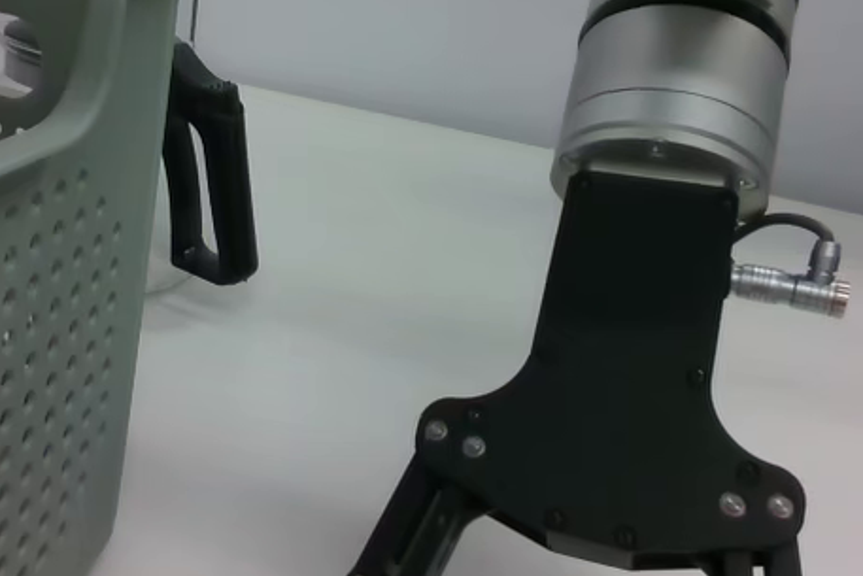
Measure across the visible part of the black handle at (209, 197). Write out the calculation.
Real size ≈ 10.0 cm
Edges: (197, 57), (217, 283)
Size in pixels = sqrt((217 - 197)^2 + (283 - 57)^2) = 227 px
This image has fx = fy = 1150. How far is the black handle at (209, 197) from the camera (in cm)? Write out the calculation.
Depth = focal length * real size / size in pixels = 1150 * 10.0 / 227 = 50.7 cm
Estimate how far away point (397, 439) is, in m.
0.442
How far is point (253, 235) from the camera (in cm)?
51.0
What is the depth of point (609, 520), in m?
0.266
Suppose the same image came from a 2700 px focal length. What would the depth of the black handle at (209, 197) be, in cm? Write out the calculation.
Depth = focal length * real size / size in pixels = 2700 * 10.0 / 227 = 118.9 cm
